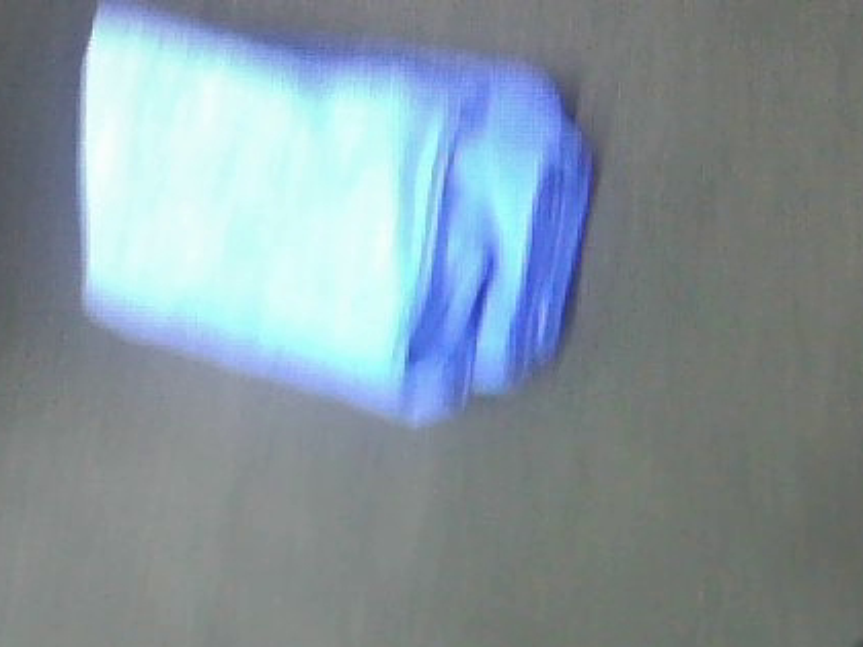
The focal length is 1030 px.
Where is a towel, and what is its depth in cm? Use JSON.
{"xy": [323, 224], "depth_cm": 34.5}
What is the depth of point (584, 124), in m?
0.348
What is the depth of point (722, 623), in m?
0.342
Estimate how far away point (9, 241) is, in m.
0.435
